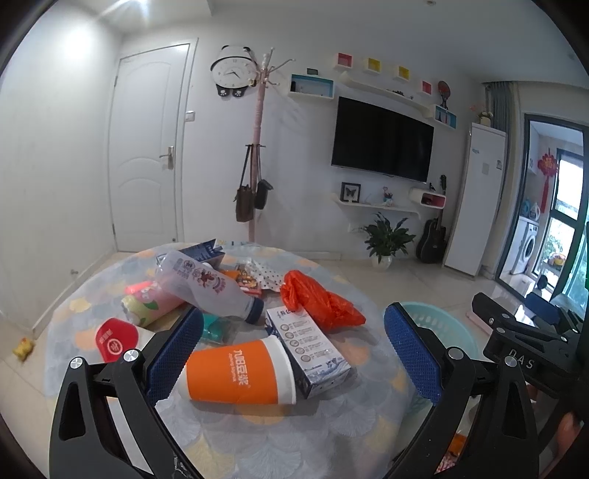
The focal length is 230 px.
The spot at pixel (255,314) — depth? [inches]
Around 12.1 inches.
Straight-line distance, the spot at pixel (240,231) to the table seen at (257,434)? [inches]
Around 76.6 inches.
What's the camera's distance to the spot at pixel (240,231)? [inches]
Around 80.0 inches.
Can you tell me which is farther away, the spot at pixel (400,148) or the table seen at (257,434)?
The spot at pixel (400,148).
